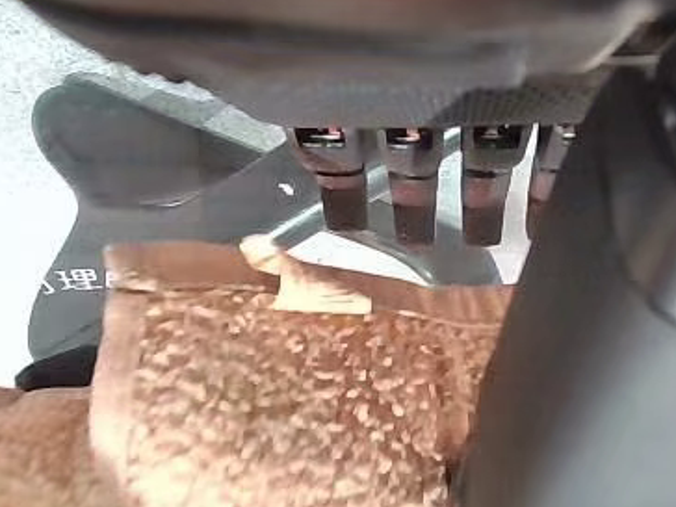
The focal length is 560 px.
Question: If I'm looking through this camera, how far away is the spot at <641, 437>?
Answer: around 6 centimeters

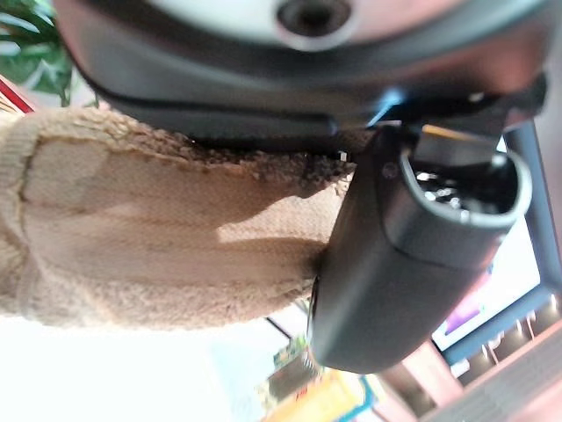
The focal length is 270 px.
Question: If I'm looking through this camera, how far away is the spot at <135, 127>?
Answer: around 9 centimeters

